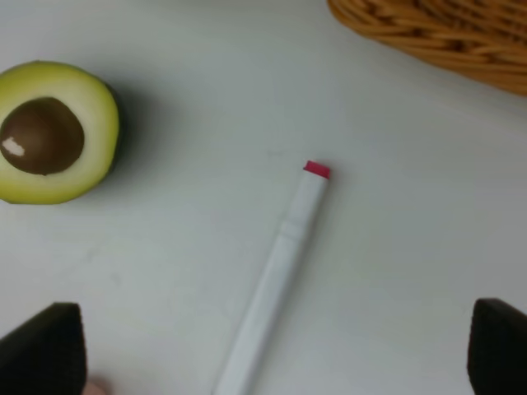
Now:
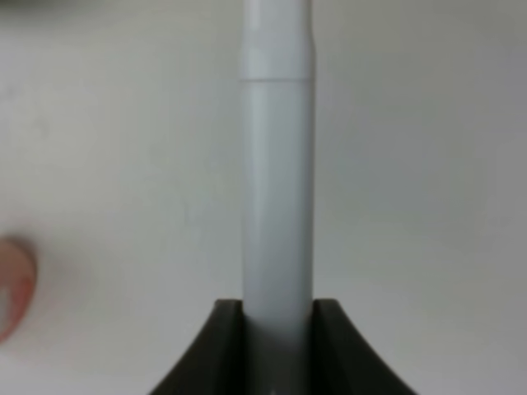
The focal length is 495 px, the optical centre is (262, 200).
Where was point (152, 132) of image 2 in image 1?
[204, 274]
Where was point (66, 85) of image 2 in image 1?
[133, 245]
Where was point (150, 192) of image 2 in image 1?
[205, 326]
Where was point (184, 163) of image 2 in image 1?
[232, 297]
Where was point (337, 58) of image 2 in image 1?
[349, 197]
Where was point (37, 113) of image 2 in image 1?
[111, 270]
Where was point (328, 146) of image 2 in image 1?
[352, 269]
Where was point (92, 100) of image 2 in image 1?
[154, 254]
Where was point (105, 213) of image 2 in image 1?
[170, 348]
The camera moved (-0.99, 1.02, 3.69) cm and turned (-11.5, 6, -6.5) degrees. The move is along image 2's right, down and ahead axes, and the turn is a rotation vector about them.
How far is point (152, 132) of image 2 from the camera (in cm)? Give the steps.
Match in image 1: (204, 274)
Lens distortion: small
With the camera's turn undone = (204, 274) rotated by (11.5, -6, 6.5) degrees = (149, 165)
Shift in y = 165 - 132 = 33 px
Pixels from centre = 165 - 200 = -35 px
Depth = (focal length * move down - pixels from centre * move ahead) / shift = (495 * 1.02 - (-35) * 3.69) / 33 = (504.9 - (-129.15)) / 33 = 634.05 / 33 = 19.2 cm
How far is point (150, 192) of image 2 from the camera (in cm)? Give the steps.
Match in image 1: (205, 326)
Lens distortion: small
With the camera's turn undone = (205, 326) rotated by (11.5, -6, 6.5) degrees = (146, 215)
Shift in y = 215 - 192 = 23 px
Pixels from centre = 215 - 200 = 15 px
Depth = (focal length * move down - pixels from centre * move ahead) / shift = (495 * 1.02 - 15 * 3.69) / 23 = (504.9 - 55.35) / 23 = 449.55 / 23 = 19.5 cm
